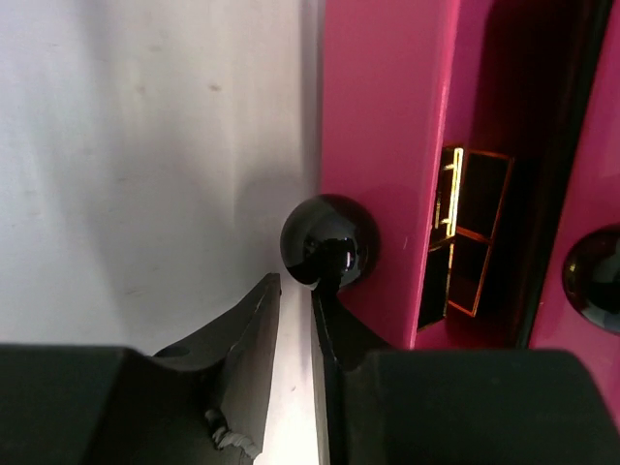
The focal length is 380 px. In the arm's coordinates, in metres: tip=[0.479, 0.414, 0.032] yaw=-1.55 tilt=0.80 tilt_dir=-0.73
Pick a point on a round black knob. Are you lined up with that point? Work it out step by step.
Round black knob: pixel (328, 237)
Spot straight below the gripper: (288, 276)
Offset right in the picture ≈ -0.008 m, ignoring height (the point only appears right of the landing spot because of the viewpoint)
Offset up in the picture ≈ 0.028 m
Picture right, in the arm's axes = (cos(yaw), sin(yaw)) = (cos(-1.55), sin(-1.55)) = (0.021, -1.000)
Picture up, in the arm's axes = (-sin(yaw), cos(yaw)) = (1.000, 0.021)
Move = offset right × picture right + offset up × picture up = -0.008 × (0.021, -1.000) + 0.028 × (1.000, 0.021) = (0.028, 0.009) m
New position = tip + move = (0.479, 0.414) + (0.028, 0.009) = (0.507, 0.423) m
Distance to move = √(0.028² + 0.009²) = 0.029 m
Lined up (within 0.02 m)? 0.029 ≥ 0.02, so no
